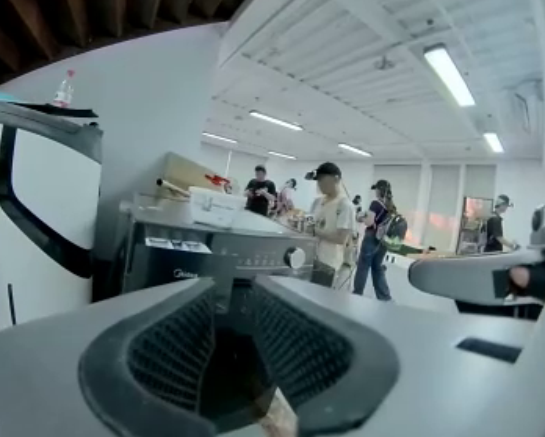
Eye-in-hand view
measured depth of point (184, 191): 134 centimetres
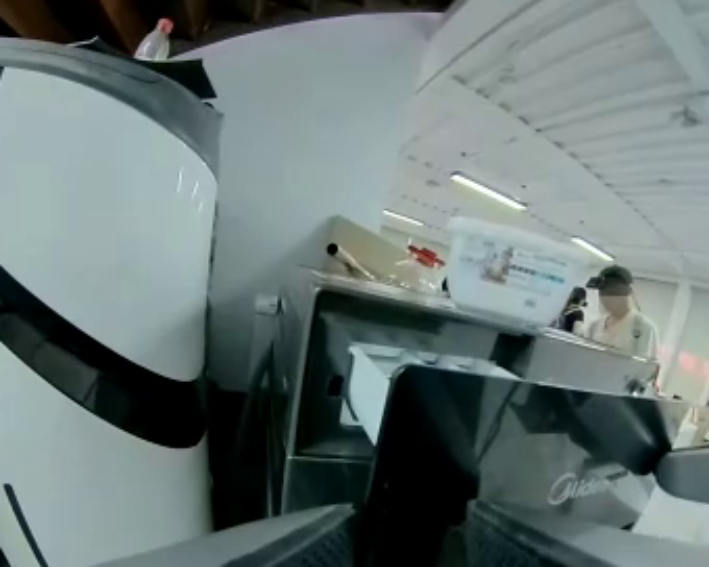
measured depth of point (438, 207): 491 centimetres
